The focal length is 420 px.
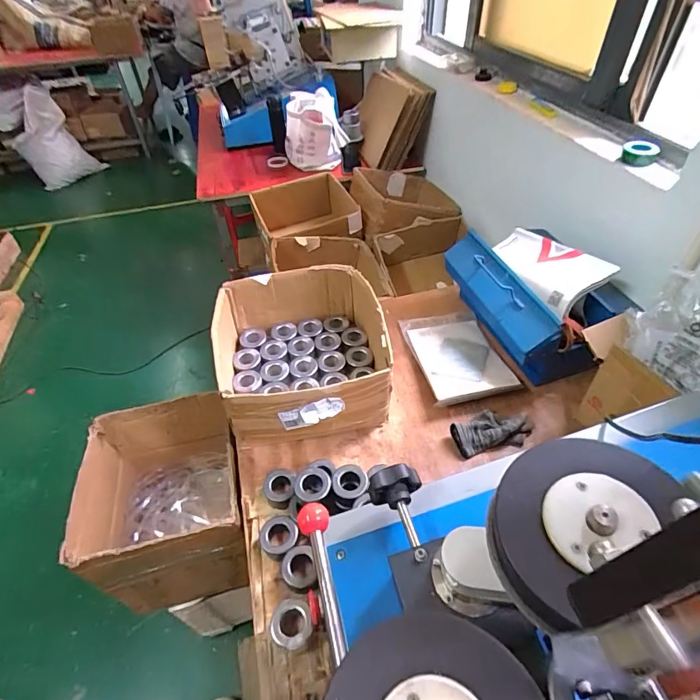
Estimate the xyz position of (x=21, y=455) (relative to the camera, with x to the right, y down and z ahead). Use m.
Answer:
(-1.211, 0.390, 1.540)

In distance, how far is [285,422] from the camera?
2.469 feet

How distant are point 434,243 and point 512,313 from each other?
700 millimetres

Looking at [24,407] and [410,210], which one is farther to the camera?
[24,407]

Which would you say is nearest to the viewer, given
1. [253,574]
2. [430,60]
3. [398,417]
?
[253,574]

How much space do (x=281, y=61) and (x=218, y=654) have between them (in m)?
2.05

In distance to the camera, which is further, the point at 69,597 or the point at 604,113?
the point at 69,597

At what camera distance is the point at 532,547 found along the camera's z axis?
297mm

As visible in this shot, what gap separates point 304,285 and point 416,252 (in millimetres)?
686

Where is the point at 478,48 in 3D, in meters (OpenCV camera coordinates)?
(0.419, -0.986, 1.366)

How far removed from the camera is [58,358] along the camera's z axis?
1923 millimetres

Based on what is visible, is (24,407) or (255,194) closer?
(255,194)

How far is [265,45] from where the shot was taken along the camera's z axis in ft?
5.23

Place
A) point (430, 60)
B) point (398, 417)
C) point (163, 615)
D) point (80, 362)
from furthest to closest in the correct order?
1. point (80, 362)
2. point (430, 60)
3. point (163, 615)
4. point (398, 417)

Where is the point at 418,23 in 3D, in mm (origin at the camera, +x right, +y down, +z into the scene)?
(253, -1211, 1551)

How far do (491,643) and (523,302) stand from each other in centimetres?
69.4

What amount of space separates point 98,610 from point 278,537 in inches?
35.15

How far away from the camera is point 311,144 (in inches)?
61.88

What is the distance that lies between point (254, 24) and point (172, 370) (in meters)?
1.40

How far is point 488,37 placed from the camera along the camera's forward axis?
1.36 metres

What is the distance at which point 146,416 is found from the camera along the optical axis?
915 mm

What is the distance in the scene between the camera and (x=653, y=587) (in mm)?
171

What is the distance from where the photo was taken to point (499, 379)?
0.86 metres
